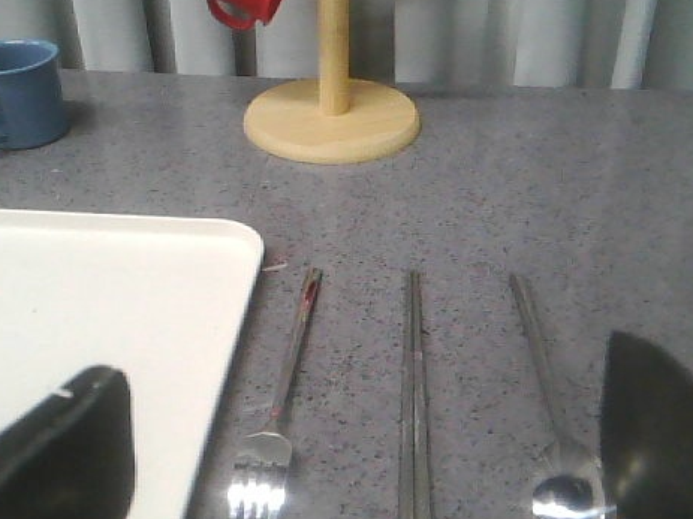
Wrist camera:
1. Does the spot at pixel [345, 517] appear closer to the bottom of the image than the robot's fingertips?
Yep
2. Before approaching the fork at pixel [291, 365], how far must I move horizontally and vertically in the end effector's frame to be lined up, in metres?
Left by 0.039m / down by 0.138m
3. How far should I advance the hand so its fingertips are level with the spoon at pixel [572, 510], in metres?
0.153m
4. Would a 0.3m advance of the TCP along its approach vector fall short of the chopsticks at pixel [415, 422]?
Nope
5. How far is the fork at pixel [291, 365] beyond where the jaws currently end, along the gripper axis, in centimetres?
23.2cm
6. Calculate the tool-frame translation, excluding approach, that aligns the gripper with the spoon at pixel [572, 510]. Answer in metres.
Right by 0.087m / down by 0.159m
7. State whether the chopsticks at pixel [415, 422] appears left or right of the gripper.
Right
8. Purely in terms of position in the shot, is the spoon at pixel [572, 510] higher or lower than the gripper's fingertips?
Lower
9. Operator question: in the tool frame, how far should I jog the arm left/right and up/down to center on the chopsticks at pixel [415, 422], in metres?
Right by 0.023m / down by 0.147m
